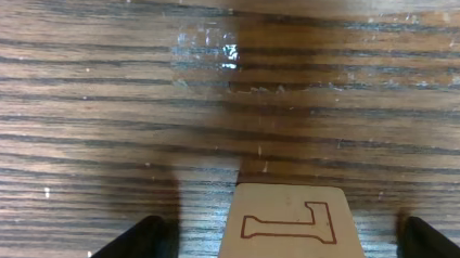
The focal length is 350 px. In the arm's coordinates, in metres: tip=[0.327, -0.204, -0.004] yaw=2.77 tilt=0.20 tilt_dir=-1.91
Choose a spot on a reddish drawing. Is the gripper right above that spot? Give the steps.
Reddish drawing: pixel (256, 227)
Going straight down, the gripper lands at: (272, 228)
Error right in the picture: about -0.003 m
Error up in the picture: about 0.012 m
Picture right, in the arm's axes = (cos(yaw), sin(yaw)) = (cos(2.77), sin(2.77)) = (-0.932, 0.363)
Picture up, in the arm's axes = (-sin(yaw), cos(yaw)) = (-0.363, -0.932)
Move = error right * picture right + error up * picture up = -0.003 * (-0.932, 0.363) + 0.012 * (-0.363, -0.932) = (-0.002, -0.012) m
New position = tip + move = (0.327, -0.204) + (-0.002, -0.012) = (0.325, -0.216) m
Distance to move = sqrt((-0.002)^2 + (-0.012)^2) = 0.012 m
Lined up (within 0.02 m)? 0.012 < 0.02, so yes
